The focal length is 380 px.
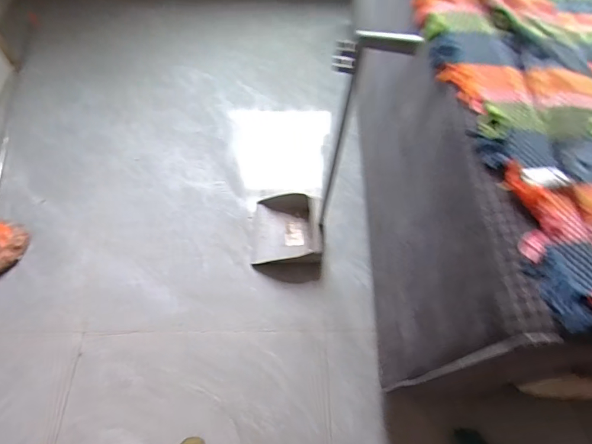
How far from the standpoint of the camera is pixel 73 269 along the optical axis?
125.3 centimetres

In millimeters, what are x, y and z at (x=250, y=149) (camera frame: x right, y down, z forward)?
(-186, -298, 1562)

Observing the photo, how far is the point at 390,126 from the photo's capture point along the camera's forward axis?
1044 mm

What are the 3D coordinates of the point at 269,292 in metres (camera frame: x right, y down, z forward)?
(-0.089, 0.232, 1.257)

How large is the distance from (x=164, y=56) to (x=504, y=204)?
68.02 inches

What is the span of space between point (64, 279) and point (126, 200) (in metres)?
0.34

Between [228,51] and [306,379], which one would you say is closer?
[306,379]

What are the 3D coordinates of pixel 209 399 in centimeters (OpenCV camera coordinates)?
(-25.0, 51.7, 110.6)

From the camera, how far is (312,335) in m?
1.19

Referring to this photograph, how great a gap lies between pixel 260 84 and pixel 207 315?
1.09 m

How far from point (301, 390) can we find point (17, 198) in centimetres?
119.2

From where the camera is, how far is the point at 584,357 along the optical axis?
74.6 cm

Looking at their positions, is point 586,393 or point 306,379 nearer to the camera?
point 586,393

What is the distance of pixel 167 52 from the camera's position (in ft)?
5.96

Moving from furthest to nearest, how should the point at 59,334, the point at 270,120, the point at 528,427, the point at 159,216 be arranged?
the point at 270,120 → the point at 159,216 → the point at 59,334 → the point at 528,427

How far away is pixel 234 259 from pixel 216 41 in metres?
1.18

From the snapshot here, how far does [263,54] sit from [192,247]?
1.06 metres

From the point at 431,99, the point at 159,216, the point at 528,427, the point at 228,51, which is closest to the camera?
the point at 431,99

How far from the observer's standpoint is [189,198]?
1.44 meters

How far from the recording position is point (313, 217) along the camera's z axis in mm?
1318

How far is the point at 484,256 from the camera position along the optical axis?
22.08 inches

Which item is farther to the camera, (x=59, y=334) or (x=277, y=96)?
(x=277, y=96)

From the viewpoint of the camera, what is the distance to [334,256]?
1.32m
